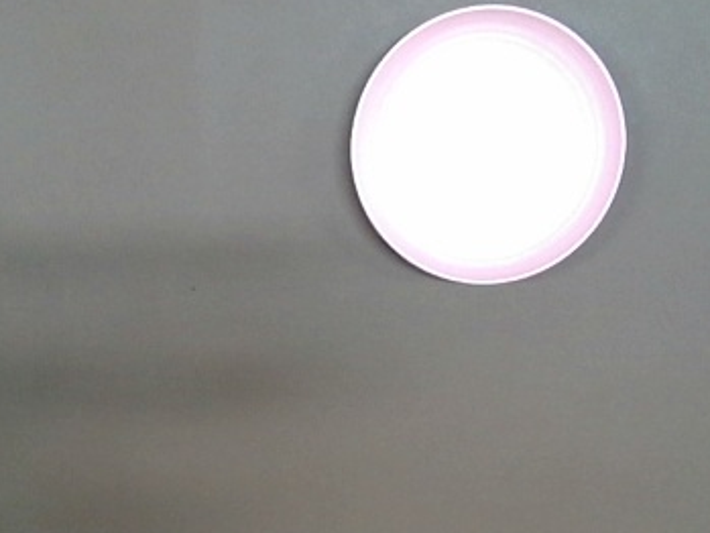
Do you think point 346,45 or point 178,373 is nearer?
point 346,45

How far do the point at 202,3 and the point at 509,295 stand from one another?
316 mm

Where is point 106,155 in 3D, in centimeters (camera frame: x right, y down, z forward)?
(-18.7, -8.3, 59.5)

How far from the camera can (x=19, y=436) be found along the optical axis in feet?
2.070

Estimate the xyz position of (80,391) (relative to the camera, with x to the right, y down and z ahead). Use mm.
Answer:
(-221, 101, 625)

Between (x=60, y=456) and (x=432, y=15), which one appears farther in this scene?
(x=60, y=456)

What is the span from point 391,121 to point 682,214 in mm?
233

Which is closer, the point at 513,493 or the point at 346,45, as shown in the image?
the point at 346,45

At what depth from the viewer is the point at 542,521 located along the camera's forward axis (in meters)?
0.642

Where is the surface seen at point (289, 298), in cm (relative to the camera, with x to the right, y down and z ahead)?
(-5.1, 2.5, 61.2)

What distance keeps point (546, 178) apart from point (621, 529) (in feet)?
0.985

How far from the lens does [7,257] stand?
0.607 metres

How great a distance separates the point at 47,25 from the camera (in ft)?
1.905

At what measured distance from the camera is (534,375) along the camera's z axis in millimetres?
622

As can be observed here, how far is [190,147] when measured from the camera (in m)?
0.594

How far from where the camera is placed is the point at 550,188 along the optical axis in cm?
59.1

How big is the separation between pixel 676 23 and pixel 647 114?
67 mm

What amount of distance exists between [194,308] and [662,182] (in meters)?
0.370

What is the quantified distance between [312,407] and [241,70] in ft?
0.871

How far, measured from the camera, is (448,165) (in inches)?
23.13

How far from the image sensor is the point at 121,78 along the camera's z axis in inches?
23.09
